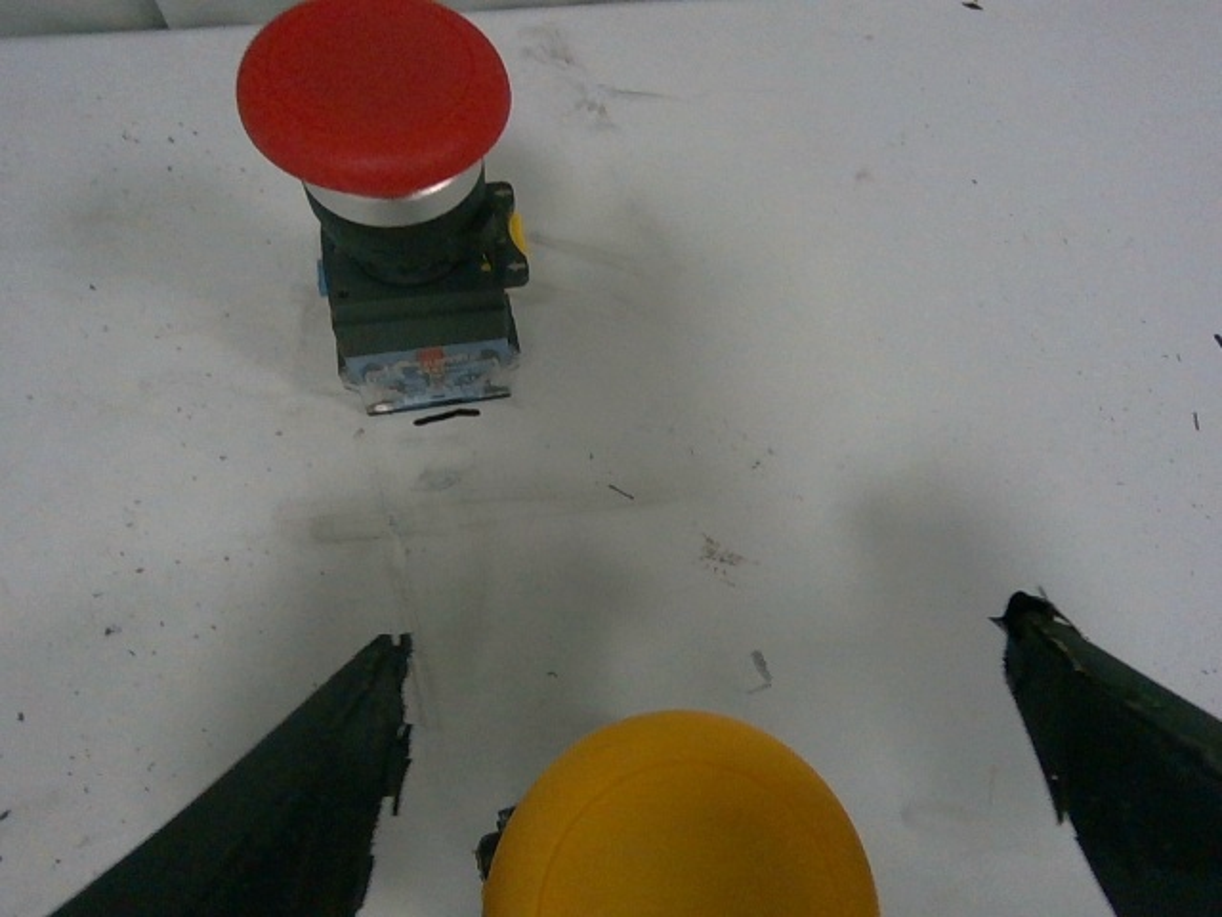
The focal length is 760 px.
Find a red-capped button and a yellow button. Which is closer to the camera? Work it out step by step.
Red-capped button: at (377, 98), depth: about 11.0 cm
Yellow button: at (678, 824), depth: about 7.2 cm
Comparison: 7.2 < 11.0
Closer to the camera: yellow button
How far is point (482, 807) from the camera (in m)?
0.14
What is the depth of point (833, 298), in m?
0.19
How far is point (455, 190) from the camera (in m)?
0.12
